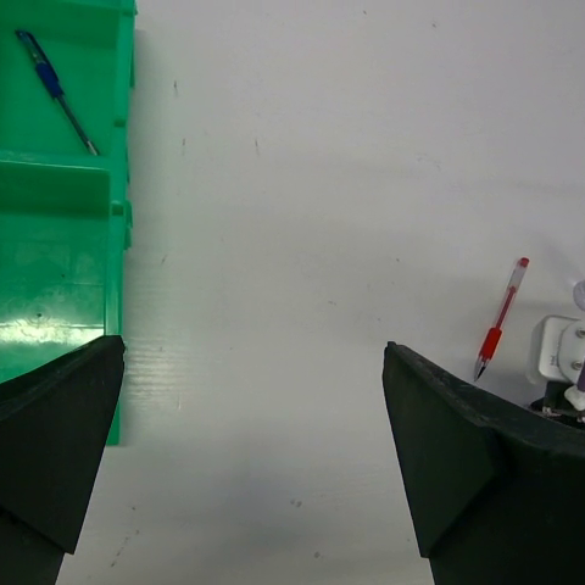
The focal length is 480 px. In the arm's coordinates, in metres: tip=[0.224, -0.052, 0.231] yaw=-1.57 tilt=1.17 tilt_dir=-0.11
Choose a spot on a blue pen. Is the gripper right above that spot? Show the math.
Blue pen: at (43, 66)
Spot straight below the gripper: (184, 397)
Gap right in the image ≈ -0.130 m
Gap up in the image ≈ 0.252 m
Image right, in the arm's axes = (cos(yaw), sin(yaw)) = (cos(-1.57), sin(-1.57)) = (0.001, -1.000)
Image up, in the arm's axes = (-sin(yaw), cos(yaw)) = (1.000, 0.001)
Move = gap right × image right + gap up × image up = -0.130 × (0.001, -1.000) + 0.252 × (1.000, 0.001) = (0.252, 0.130) m
New position = tip + move = (0.224, -0.052) + (0.252, 0.130) = (0.476, 0.078) m
Length of the move = √(0.252² + 0.130²) = 0.284 m
Lined up (within 0.02 m)? 0.284 ≥ 0.02, so no
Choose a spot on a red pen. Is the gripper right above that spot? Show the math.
Red pen: at (486, 352)
Spot straight below the gripper: (184, 397)
Gap right in the image ≈ 0.264 m
Gap up in the image ≈ 0.046 m
Image right, in the arm's axes = (cos(yaw), sin(yaw)) = (cos(-1.57), sin(-1.57)) = (0.001, -1.000)
Image up, in the arm's axes = (-sin(yaw), cos(yaw)) = (1.000, 0.001)
Move = gap right × image right + gap up × image up = 0.264 × (0.001, -1.000) + 0.046 × (1.000, 0.001) = (0.046, -0.264) m
New position = tip + move = (0.224, -0.052) + (0.046, -0.264) = (0.270, -0.316) m
Length of the move = √(0.046² + (-0.264)²) = 0.268 m
Lined up (within 0.02 m)? 0.268 ≥ 0.02, so no
